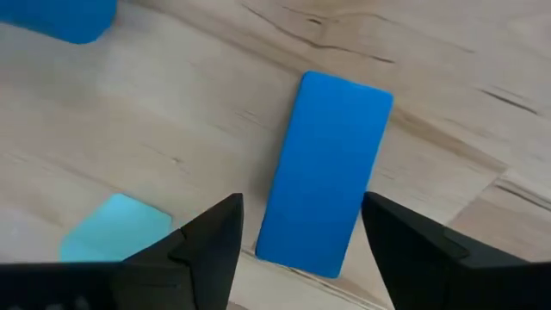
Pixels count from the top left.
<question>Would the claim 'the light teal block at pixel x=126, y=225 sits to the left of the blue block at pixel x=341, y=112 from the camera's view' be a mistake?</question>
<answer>no</answer>
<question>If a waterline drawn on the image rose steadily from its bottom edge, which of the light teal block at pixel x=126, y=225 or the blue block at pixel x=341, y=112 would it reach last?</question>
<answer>the blue block</answer>
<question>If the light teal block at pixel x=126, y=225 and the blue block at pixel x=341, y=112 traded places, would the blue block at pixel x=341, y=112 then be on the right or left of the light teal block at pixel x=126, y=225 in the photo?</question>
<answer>left</answer>
